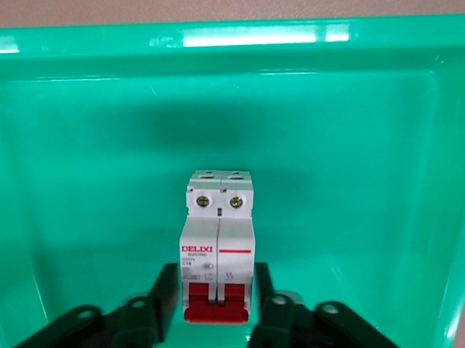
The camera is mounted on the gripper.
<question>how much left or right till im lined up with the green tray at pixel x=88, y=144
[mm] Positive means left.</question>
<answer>+84</answer>
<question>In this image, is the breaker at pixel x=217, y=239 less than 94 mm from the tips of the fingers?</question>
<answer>Yes.</answer>
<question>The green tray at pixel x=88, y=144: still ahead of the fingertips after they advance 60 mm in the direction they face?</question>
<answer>No.</answer>
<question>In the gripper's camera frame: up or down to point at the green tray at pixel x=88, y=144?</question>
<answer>up</answer>
